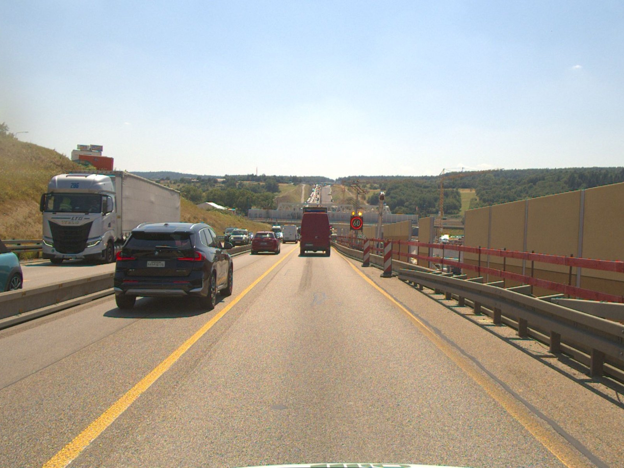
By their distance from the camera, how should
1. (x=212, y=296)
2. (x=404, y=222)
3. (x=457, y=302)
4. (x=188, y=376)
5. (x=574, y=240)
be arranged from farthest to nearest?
(x=404, y=222) > (x=574, y=240) > (x=457, y=302) > (x=212, y=296) > (x=188, y=376)

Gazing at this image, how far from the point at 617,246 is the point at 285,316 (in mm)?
10264

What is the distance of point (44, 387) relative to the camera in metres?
6.13

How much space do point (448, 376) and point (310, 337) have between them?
2.74 metres

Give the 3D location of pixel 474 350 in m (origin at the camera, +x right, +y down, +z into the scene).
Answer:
(2.14, 1.45, 8.24)

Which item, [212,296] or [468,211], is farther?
[468,211]

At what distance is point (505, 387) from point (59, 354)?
17.1 feet

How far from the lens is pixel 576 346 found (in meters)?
8.00

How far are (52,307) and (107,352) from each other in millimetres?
4098

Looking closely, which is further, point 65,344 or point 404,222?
point 404,222

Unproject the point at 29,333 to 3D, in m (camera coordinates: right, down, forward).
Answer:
(-4.09, 1.37, 9.26)

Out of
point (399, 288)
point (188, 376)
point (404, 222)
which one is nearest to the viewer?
point (188, 376)

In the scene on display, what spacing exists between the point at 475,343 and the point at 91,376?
16.6 ft

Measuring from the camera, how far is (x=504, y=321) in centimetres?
1098

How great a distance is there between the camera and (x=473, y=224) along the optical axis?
32.1m

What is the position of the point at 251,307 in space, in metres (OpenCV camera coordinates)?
(-1.19, 1.39, 12.42)

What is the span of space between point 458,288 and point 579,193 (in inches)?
354

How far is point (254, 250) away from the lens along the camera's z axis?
134 ft

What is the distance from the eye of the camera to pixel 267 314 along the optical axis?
37.9 ft

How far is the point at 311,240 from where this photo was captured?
3913 centimetres

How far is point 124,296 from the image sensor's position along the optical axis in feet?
35.9

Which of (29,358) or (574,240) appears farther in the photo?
(574,240)

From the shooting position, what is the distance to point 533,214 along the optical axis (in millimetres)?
23138
